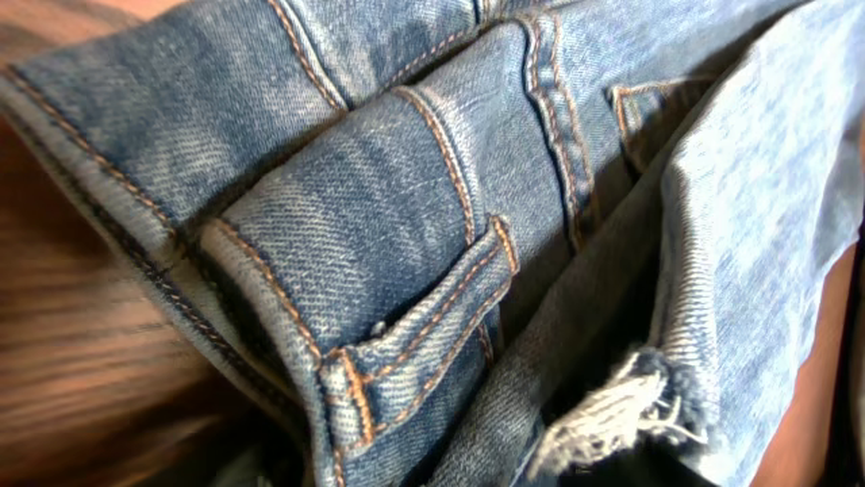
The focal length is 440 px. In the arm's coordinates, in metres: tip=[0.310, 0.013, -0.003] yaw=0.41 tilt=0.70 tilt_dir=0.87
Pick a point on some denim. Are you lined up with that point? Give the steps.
Denim: pixel (349, 218)
Going straight down, the gripper lands at: (429, 400)
Gap right in the picture ~ -0.017 m
Gap up in the picture ~ 0.040 m
Picture right, in the arm's axes = (cos(yaw), sin(yaw)) = (cos(0.41), sin(0.41)) = (0.917, 0.399)
Picture up, in the arm's axes = (-sin(yaw), cos(yaw)) = (-0.399, 0.917)
Move = gap right * picture right + gap up * picture up = -0.017 * (0.917, 0.399) + 0.040 * (-0.399, 0.917) = (-0.032, 0.030) m
New position = tip + move = (0.310, 0.013) + (-0.032, 0.030) = (0.278, 0.043) m
Length of the move = sqrt((-0.032)**2 + 0.030**2) = 0.044 m
Lined up (within 0.02 m)? 0.044 >= 0.02, so no
